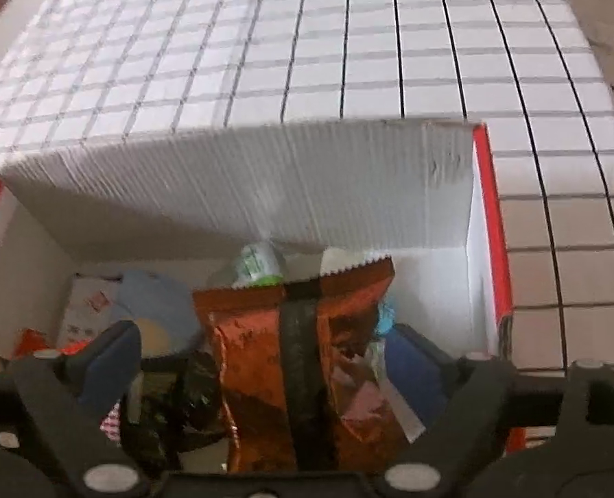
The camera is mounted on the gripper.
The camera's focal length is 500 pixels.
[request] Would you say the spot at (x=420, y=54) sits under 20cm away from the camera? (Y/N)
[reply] N
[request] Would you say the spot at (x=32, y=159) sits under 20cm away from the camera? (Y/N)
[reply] N
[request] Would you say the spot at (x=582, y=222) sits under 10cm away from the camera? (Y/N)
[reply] N
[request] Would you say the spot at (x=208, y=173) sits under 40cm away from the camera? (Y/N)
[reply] Y
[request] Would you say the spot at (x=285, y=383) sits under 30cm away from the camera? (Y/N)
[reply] Y
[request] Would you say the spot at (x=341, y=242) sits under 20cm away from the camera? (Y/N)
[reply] N
